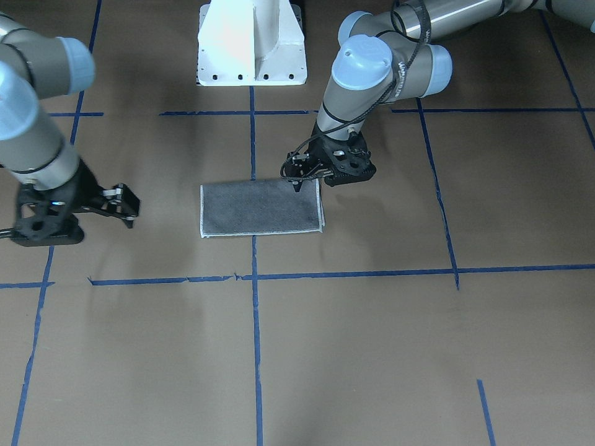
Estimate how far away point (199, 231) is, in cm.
86.8
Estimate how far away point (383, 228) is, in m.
0.888
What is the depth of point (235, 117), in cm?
98.8
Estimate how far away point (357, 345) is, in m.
0.789
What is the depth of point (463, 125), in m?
1.012
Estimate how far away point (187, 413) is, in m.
0.731
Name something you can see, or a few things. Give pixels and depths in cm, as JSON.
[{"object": "pink towel grey back", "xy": [276, 206], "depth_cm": 89.0}]
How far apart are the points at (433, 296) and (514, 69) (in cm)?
65.5
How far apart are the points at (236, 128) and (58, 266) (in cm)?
46.8
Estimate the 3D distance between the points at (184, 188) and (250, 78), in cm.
31.3
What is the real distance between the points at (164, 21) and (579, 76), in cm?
106.6
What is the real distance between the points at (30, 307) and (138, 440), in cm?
31.7
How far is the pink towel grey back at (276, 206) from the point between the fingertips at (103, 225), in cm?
34.0
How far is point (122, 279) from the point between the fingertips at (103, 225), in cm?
15.5
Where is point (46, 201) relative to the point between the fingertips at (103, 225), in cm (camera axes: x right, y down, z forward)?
0.3, -2.9, -17.4
